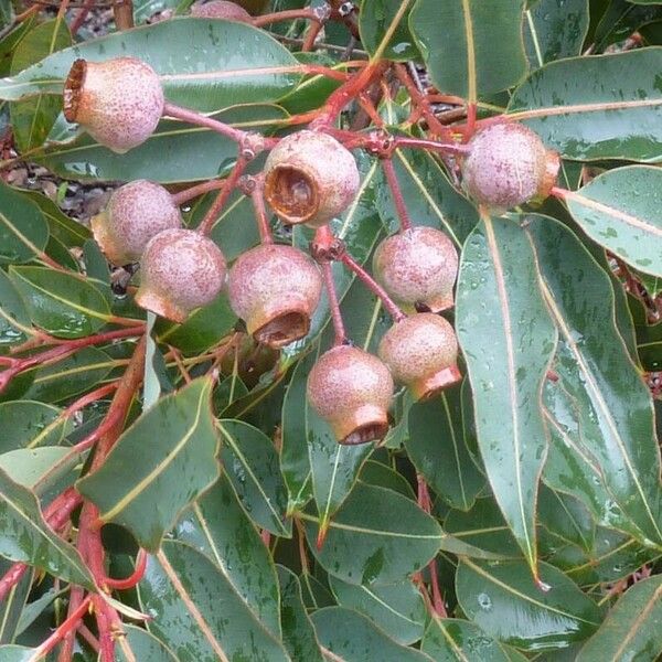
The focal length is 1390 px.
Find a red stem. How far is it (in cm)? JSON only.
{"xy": [396, 194], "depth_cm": 42.6}
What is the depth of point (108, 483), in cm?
40.6
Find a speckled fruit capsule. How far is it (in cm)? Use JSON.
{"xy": [275, 292], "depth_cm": 40.3}
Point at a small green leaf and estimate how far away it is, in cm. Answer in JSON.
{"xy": [157, 465], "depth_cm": 39.5}
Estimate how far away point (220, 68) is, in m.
0.471
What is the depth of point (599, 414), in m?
0.463
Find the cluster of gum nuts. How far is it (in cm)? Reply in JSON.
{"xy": [289, 269], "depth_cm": 40.4}
